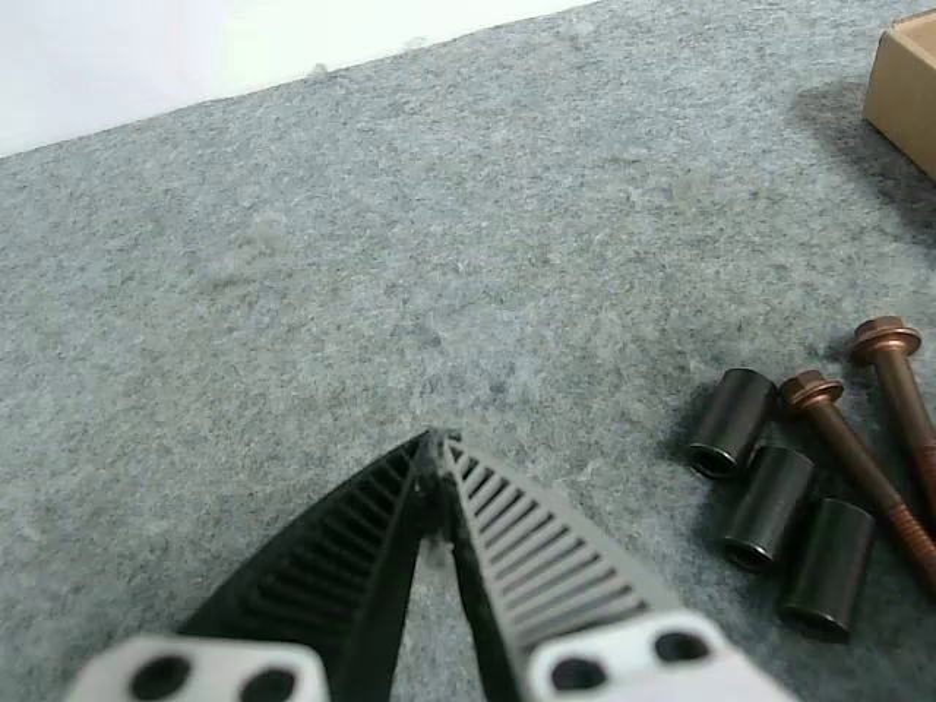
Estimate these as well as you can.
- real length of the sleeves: 1.4 inches.
